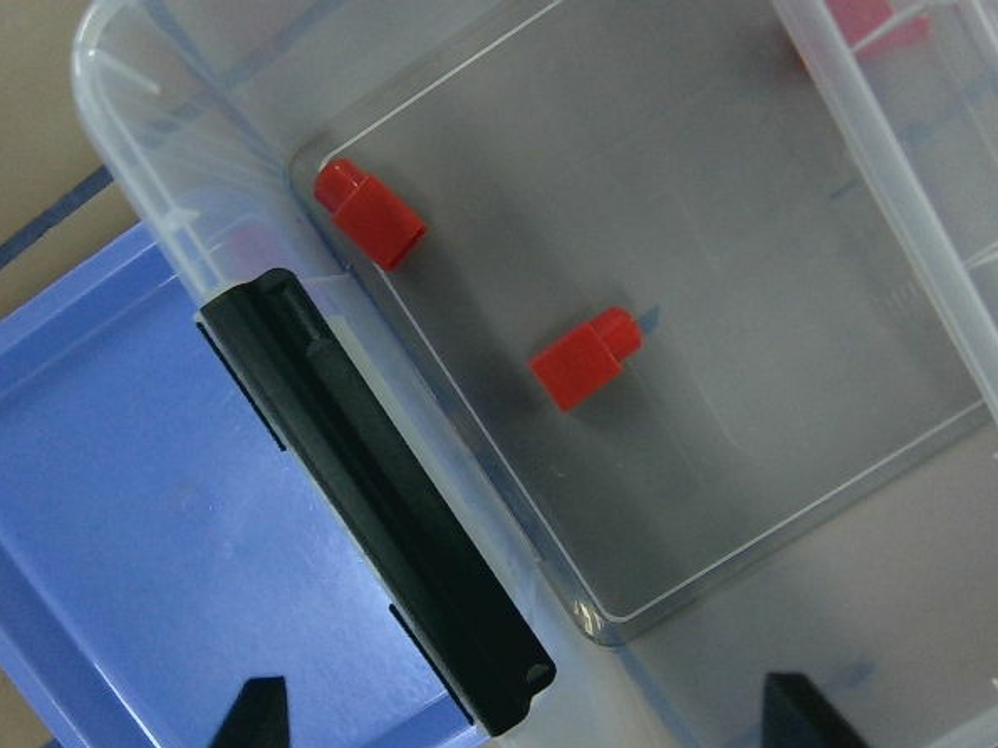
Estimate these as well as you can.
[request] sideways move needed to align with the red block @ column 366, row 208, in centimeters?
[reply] left 6.4 centimeters
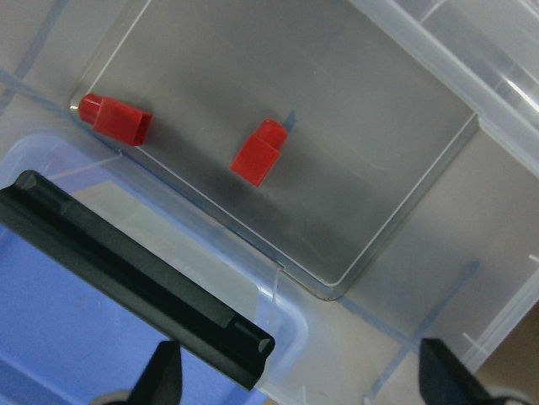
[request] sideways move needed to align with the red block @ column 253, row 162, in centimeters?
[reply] left 2.8 centimeters
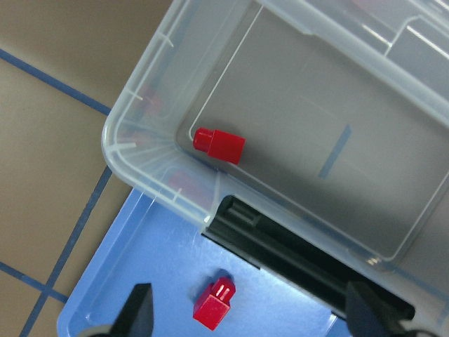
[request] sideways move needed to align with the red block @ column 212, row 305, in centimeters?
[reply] left 2.9 centimeters
